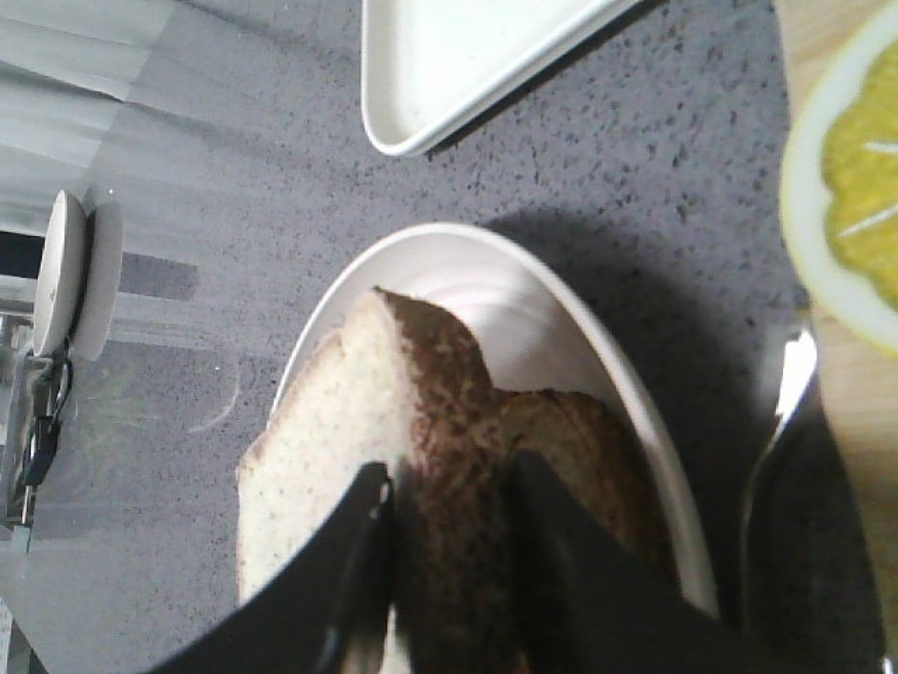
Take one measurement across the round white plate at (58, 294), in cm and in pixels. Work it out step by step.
Real size ≈ 19.7 cm
Edge pixels: (49, 354), (71, 196)
Size in pixels = √((71 - 49)² + (354 - 196)²) = 160 px
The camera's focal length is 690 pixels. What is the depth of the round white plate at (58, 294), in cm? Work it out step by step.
Depth = focal length × real size / size in pixels = 690 × 19.7 / 160 = 85.0 cm
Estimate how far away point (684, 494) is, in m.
0.12
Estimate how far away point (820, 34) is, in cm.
12.0
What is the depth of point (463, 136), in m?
0.23
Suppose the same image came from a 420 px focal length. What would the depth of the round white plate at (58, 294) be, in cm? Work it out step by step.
Depth = focal length × real size / size in pixels = 420 × 19.7 / 160 = 51.7 cm
